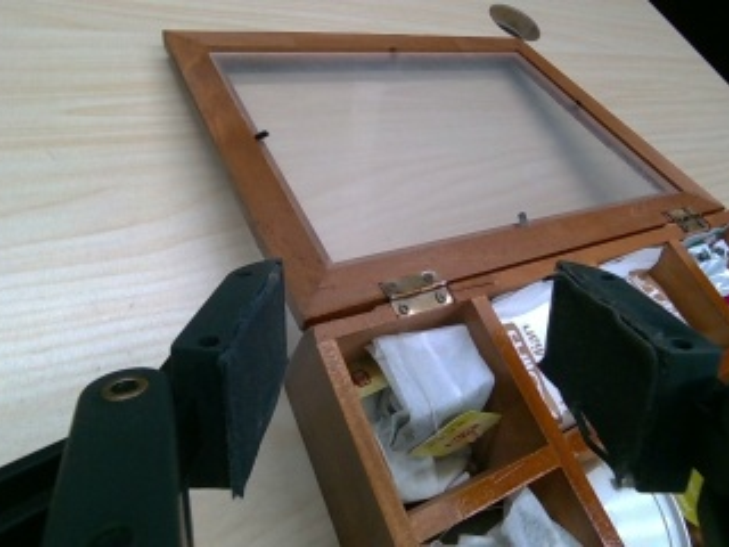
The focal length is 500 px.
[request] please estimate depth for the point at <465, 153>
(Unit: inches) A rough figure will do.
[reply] 12 in
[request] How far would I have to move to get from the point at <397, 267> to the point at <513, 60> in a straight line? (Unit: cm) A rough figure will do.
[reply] 25 cm
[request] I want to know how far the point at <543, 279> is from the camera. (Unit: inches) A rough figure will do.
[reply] 8 in
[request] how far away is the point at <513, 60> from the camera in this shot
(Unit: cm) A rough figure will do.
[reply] 35 cm
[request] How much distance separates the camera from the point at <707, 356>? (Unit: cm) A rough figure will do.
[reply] 7 cm
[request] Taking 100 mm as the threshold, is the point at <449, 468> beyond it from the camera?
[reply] Yes
